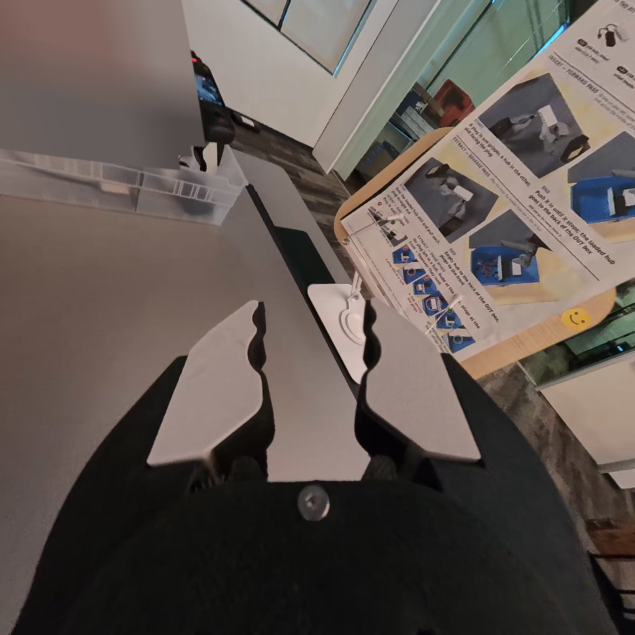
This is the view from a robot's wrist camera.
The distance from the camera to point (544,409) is 116.4 inches.
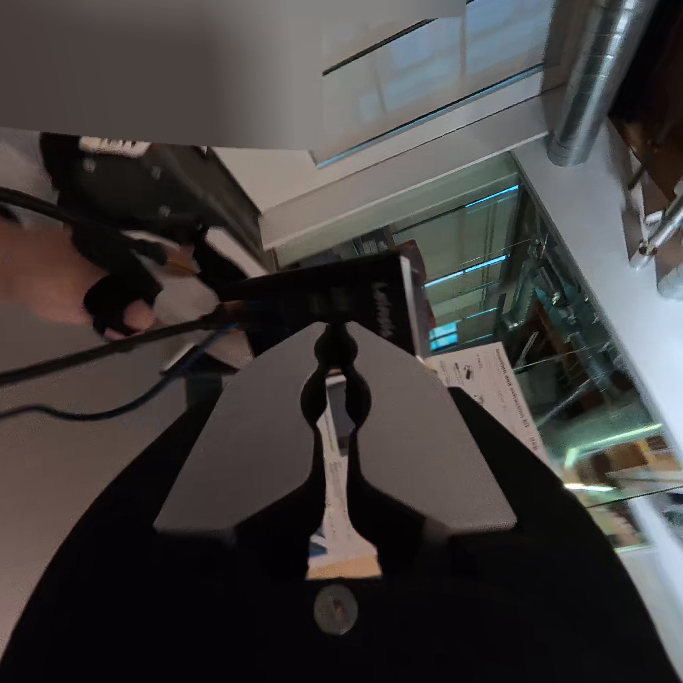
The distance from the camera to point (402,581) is 2.1 inches.
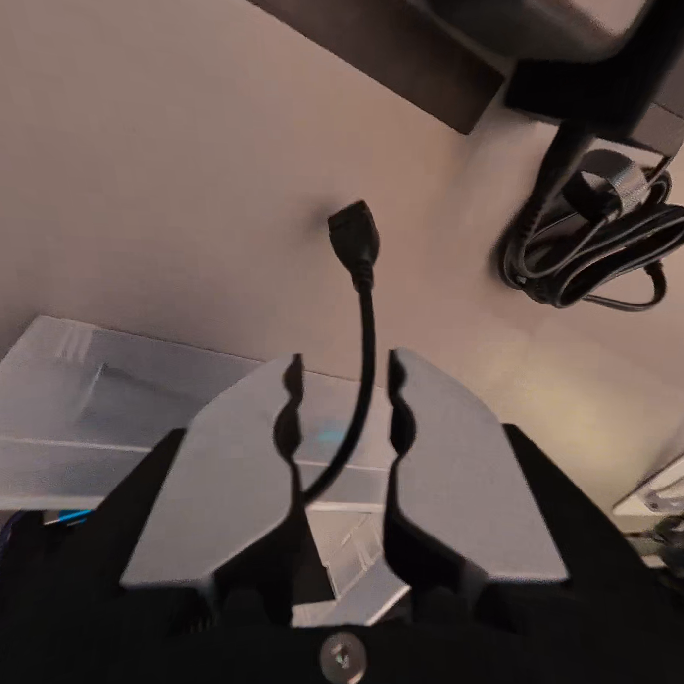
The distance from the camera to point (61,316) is 7.1 inches.
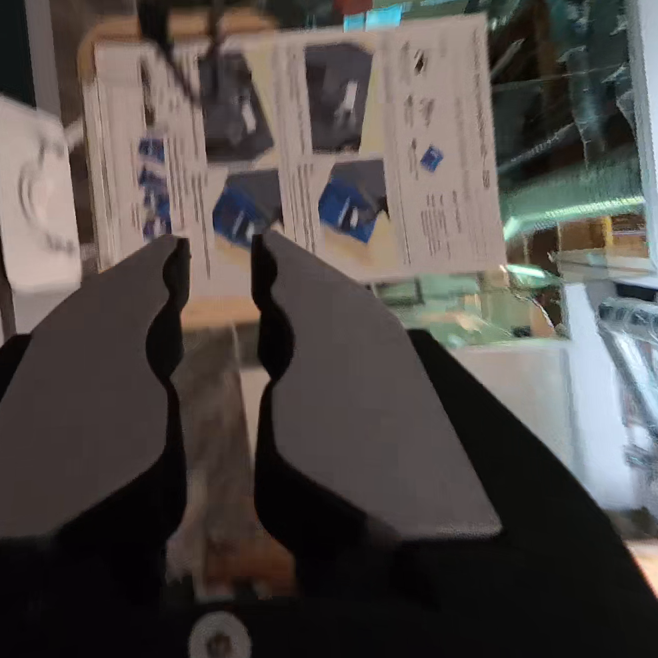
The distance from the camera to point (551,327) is 169.9 inches.
